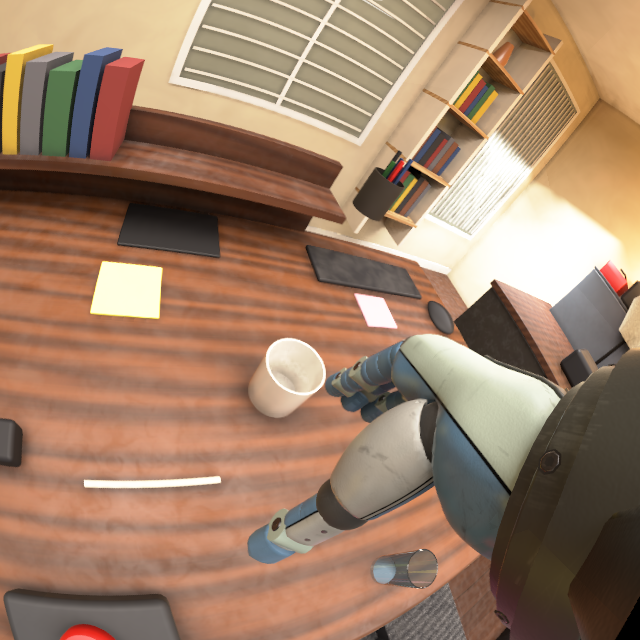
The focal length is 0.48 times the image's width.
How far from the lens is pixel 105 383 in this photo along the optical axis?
35.5cm

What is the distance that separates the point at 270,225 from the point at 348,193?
59.00 inches

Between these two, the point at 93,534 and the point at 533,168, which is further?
the point at 533,168

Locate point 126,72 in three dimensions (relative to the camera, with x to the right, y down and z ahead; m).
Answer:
(-0.299, -0.383, 0.302)

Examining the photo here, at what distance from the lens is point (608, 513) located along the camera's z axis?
19 mm

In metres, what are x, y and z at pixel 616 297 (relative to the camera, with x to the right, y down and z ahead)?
(2.058, -0.156, 1.444)

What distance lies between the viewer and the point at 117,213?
1.797ft

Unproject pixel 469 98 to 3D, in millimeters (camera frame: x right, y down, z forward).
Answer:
(906, -1342, 1385)

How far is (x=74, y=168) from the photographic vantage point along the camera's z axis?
37.5 centimetres

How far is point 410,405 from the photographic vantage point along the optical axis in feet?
0.251

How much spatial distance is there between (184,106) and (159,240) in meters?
1.278

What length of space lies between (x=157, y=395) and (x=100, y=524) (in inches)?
7.88

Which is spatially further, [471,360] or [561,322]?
[561,322]

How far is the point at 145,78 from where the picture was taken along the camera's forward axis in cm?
105.6

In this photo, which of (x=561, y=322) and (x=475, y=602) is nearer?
(x=475, y=602)

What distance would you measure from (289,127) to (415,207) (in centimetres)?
109.0

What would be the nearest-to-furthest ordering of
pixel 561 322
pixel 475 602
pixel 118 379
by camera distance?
1. pixel 118 379
2. pixel 475 602
3. pixel 561 322

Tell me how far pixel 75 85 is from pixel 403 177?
188.3 centimetres

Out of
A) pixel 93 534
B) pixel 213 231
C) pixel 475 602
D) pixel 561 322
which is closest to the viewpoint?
pixel 93 534

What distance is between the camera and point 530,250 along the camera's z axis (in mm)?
2416

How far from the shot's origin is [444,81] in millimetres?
1352

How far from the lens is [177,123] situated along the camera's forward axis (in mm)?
492

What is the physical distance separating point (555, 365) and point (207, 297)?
158.7 cm
